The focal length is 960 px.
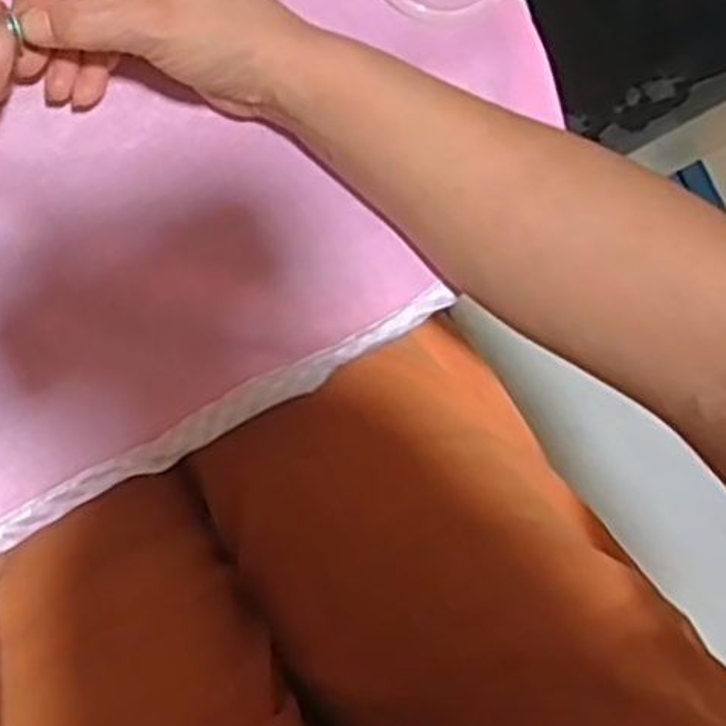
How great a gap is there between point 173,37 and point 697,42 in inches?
9.47

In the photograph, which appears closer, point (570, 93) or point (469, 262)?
point (469, 262)

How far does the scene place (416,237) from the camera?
387 mm

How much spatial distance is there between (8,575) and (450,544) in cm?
18.9

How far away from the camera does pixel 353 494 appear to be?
440 millimetres

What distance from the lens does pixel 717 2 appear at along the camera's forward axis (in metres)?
0.449

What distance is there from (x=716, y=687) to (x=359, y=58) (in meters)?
0.318

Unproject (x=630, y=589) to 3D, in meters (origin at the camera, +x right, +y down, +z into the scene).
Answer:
(0.112, 0.095, 0.483)

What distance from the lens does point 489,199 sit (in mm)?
361

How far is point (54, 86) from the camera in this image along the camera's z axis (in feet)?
1.164

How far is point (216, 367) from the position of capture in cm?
37.7

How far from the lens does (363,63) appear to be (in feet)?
1.163

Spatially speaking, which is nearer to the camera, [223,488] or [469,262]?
[469,262]

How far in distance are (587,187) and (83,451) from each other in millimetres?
210

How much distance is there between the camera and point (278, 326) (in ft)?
1.259

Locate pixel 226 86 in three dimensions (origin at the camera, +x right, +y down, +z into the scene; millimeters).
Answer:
(-51, -105, 350)

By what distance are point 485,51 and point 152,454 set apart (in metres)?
0.218

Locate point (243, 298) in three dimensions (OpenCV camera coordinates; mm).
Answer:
(-48, -26, 380)

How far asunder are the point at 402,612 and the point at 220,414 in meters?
0.126

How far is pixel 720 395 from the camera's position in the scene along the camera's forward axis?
0.372 m
